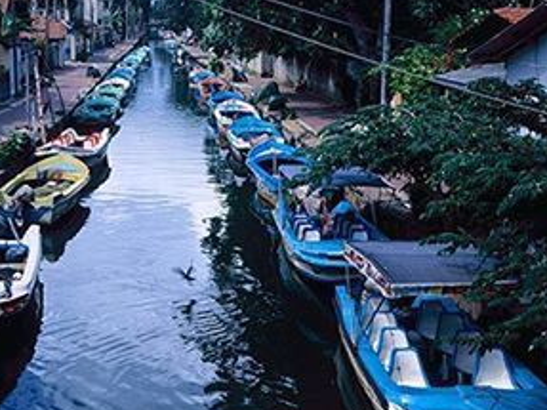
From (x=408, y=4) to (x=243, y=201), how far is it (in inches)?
353

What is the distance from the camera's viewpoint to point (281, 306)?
52.8 ft

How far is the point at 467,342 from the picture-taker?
10288 mm

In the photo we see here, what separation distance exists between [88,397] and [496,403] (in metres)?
5.24

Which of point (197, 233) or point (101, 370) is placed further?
point (197, 233)

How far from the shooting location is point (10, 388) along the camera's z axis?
1181 cm

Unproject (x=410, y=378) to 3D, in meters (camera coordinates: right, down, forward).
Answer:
(1.55, 2.00, 10.28)

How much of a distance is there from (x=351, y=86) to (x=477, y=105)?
24006mm

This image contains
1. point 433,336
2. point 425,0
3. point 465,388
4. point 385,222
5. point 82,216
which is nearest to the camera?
point 465,388

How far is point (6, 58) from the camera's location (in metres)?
40.7

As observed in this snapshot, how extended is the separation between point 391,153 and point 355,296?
246 cm

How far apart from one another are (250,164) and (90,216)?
4713mm

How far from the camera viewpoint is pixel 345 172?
1767cm

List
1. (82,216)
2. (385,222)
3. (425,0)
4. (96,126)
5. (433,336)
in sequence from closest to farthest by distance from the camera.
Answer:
(433,336), (385,222), (82,216), (425,0), (96,126)

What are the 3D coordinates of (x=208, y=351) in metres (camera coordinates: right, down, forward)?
(-1.00, 2.27, 13.41)

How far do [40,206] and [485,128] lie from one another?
1083cm

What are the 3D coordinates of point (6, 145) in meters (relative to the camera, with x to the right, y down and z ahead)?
(-7.11, -1.59, 22.67)

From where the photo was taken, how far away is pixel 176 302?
1566cm

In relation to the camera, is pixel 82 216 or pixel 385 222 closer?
pixel 385 222

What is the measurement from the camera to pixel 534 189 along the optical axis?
9.31 m

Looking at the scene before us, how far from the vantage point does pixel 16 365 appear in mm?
12580

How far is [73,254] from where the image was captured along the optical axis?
18829 mm
